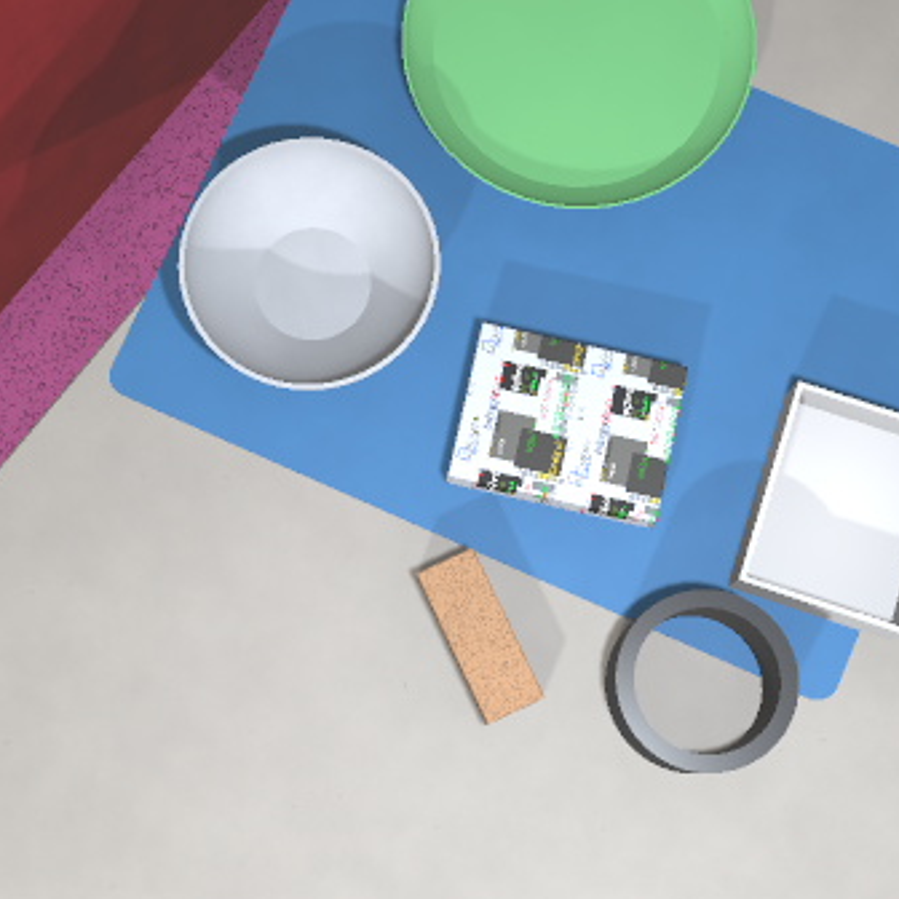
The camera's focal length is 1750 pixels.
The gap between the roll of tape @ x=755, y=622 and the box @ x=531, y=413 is 4.1 cm.
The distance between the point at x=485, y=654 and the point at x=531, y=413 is 13.3 cm.
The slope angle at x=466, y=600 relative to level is 0 degrees.
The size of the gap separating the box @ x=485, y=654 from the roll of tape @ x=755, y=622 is 3.5 cm.
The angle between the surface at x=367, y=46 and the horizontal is 0 degrees.
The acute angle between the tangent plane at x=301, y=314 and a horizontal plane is 0 degrees.
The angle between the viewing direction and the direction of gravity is 11 degrees.
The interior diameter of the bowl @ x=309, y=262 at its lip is 13.6 cm.
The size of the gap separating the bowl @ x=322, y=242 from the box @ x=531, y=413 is 3.3 cm.
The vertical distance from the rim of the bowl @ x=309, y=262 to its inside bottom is 4.1 cm.
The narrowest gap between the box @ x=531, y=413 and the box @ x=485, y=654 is 3.5 cm.
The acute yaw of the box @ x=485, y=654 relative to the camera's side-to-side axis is 65 degrees.
